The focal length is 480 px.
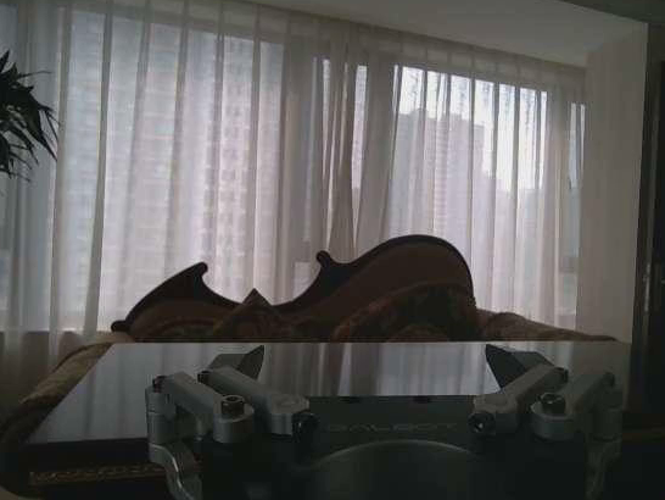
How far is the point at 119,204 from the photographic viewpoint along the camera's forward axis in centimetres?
256.6

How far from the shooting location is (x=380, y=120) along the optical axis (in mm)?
2953

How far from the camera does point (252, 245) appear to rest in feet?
9.031

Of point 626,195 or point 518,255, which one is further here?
point 518,255

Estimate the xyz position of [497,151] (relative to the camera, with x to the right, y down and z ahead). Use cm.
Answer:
(111.0, -66.2, 317.4)

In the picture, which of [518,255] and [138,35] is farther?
[518,255]

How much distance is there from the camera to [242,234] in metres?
2.742

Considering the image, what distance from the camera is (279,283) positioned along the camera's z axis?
2.800 m

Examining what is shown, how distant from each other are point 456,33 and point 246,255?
174.9 cm

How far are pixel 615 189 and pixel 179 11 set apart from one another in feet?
8.383

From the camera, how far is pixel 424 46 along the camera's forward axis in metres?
3.020

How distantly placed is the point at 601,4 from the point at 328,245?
73.80 inches

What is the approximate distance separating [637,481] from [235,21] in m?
2.777

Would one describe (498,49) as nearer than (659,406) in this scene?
No

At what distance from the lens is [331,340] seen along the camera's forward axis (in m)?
2.008

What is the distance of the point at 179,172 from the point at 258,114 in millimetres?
554

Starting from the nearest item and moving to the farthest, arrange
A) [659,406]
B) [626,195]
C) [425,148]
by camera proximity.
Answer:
[659,406], [626,195], [425,148]

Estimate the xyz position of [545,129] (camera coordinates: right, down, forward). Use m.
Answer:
(1.483, -0.840, 3.270)

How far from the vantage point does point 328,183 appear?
9.423 ft

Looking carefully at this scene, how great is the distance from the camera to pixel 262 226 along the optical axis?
2.768 metres

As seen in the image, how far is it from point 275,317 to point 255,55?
1.617m

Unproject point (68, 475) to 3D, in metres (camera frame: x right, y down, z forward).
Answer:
(-0.244, 0.208, 0.453)

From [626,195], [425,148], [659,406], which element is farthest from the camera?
[425,148]
